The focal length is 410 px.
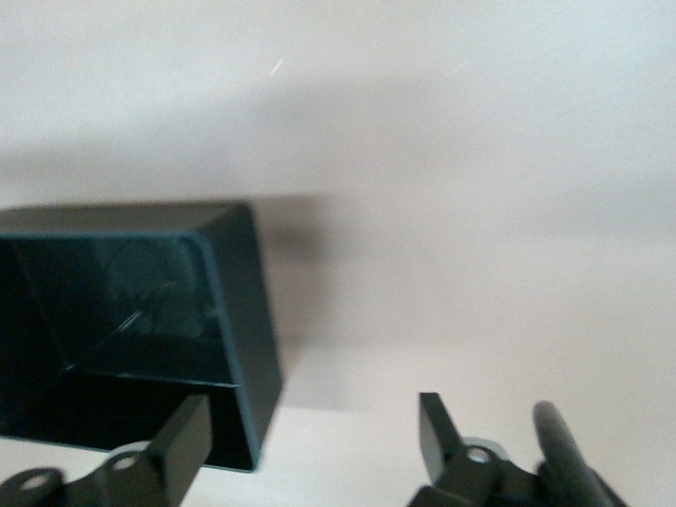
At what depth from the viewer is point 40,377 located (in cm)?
45.3

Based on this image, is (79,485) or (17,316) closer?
(79,485)

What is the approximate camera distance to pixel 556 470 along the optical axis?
0.321 ft

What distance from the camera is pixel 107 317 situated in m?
0.47

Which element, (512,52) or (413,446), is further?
(413,446)

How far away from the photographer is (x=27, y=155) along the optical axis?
1.382 ft

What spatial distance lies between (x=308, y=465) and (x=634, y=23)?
55.1 centimetres

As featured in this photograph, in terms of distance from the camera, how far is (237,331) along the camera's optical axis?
1.041 ft

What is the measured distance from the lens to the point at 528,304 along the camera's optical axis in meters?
0.37

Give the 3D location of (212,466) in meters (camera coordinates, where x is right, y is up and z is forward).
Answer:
(-0.110, -0.182, 0.350)

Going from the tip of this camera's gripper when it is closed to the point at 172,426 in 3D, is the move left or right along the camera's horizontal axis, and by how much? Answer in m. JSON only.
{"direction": "left", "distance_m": 0.042}

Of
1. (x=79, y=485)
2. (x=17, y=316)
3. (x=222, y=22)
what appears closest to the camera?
(x=79, y=485)

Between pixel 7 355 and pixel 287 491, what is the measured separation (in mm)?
377

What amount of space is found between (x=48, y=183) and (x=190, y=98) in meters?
0.20

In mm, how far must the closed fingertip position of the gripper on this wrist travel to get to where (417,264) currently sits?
236

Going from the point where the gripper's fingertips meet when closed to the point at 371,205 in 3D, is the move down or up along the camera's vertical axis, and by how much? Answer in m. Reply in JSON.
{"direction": "up", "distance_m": 0.104}

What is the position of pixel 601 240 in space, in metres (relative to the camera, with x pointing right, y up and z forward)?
(0.215, 0.012, 0.334)

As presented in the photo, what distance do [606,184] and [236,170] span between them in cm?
31.2

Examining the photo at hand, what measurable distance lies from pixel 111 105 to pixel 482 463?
41.9 centimetres

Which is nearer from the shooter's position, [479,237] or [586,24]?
[586,24]

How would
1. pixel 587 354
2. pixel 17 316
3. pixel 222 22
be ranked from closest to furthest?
pixel 222 22 < pixel 587 354 < pixel 17 316

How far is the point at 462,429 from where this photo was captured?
0.44m

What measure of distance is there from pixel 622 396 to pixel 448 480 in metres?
0.39

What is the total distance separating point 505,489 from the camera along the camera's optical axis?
0.10 m

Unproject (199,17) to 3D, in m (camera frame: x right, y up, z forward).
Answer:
(-0.116, 0.195, 0.332)

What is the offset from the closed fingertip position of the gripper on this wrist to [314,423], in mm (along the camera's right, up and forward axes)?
(-21, -143, 329)

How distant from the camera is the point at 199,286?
0.43 m
